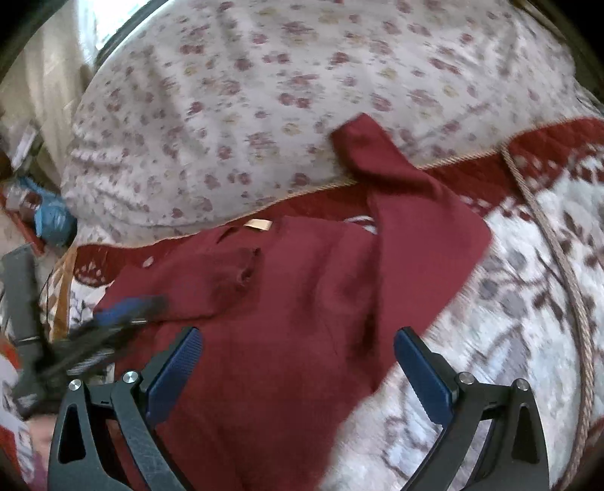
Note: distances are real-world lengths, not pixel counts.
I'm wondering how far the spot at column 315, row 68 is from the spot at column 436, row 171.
~24.5 centimeters
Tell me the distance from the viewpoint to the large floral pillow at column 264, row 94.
~29.9 centimeters
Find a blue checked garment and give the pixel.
can't see any blue checked garment
